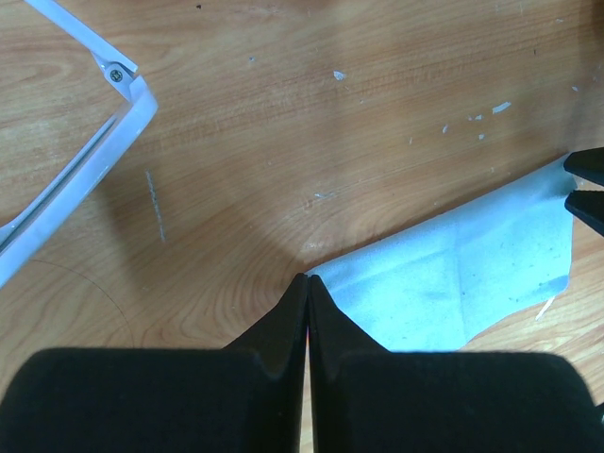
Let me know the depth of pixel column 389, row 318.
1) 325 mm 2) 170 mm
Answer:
2
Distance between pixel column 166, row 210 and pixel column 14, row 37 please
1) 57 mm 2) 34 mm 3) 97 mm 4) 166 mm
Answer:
1
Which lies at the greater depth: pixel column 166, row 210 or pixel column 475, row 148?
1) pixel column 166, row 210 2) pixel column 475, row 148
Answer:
2
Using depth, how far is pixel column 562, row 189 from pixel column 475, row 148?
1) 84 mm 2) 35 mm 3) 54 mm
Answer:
3
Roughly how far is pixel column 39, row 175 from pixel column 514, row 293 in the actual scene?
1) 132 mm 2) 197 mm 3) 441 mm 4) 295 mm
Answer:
2
